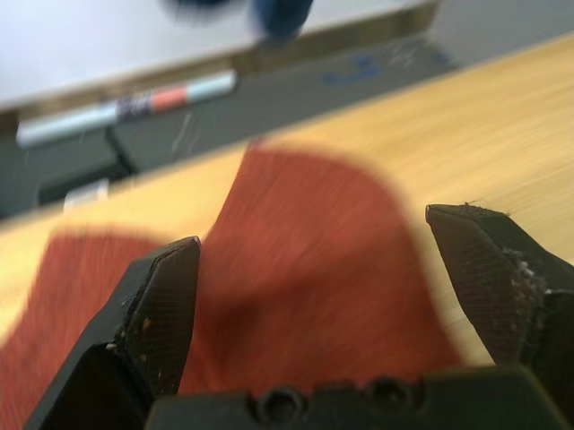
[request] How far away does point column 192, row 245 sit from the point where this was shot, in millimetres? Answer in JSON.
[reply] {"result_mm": 97}
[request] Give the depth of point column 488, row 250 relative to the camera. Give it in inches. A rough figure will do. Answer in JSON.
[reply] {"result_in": 3}
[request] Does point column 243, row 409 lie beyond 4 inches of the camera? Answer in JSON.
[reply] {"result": false}
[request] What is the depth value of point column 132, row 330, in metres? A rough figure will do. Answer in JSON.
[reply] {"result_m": 0.06}
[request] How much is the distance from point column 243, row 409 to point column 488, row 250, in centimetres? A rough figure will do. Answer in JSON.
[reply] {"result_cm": 6}
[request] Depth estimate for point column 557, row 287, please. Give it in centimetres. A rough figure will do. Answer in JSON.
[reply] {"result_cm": 6}
